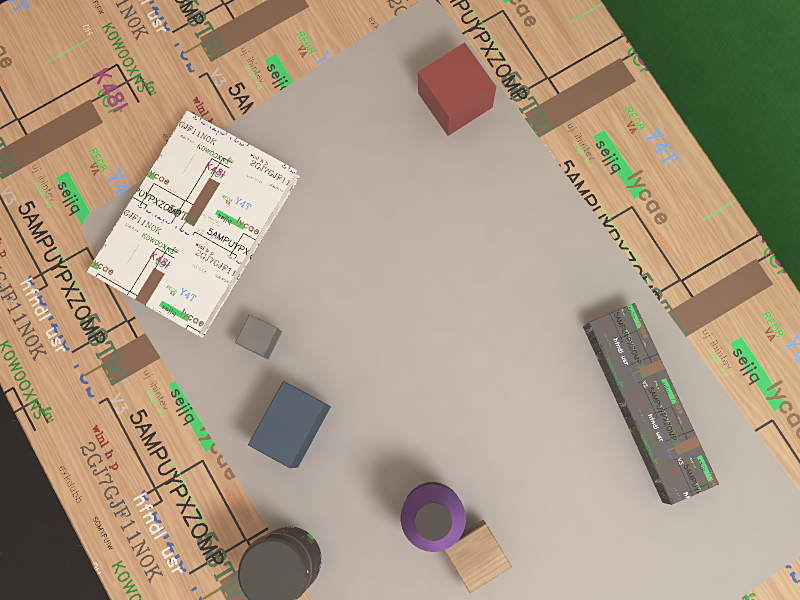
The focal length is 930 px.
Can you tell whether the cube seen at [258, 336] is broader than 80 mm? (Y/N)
N.
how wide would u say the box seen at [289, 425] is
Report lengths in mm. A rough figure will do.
Approximately 49 mm.
